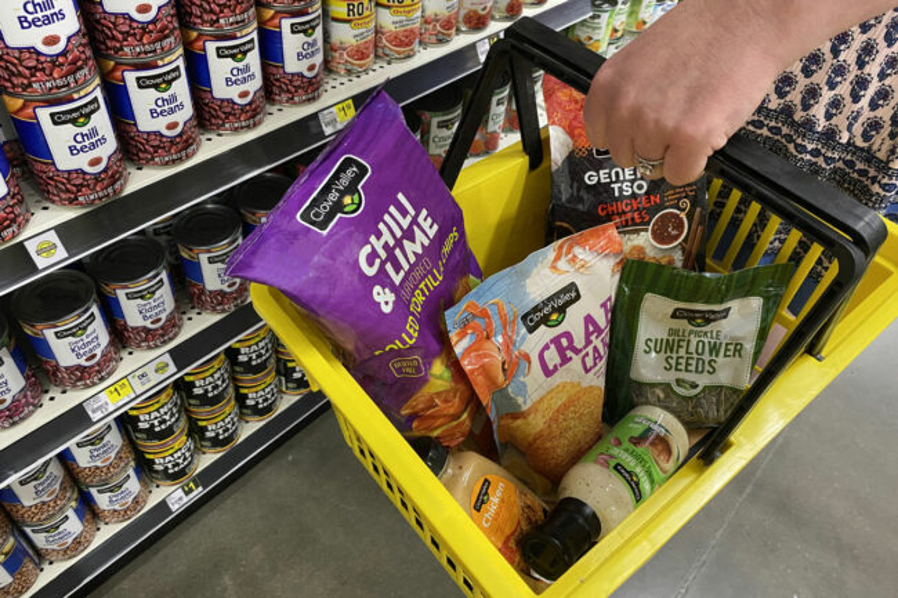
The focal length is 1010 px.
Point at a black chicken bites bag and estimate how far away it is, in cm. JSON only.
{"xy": [618, 194], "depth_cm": 87.1}
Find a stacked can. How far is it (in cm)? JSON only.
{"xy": [67, 329], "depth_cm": 85.5}
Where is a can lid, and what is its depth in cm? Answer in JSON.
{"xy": [54, 297], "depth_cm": 87.0}
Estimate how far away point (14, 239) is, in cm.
76.2
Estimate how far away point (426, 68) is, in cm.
100.1
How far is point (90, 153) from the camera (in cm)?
76.3
